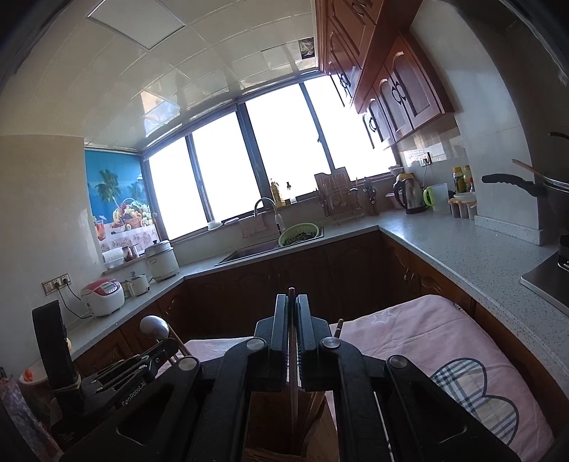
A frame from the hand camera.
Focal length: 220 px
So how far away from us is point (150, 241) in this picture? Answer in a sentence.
The camera is 6.6 feet from point (150, 241).
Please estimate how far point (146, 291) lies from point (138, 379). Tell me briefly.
Roughly 5.0 feet.
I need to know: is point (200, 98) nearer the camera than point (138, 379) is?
no
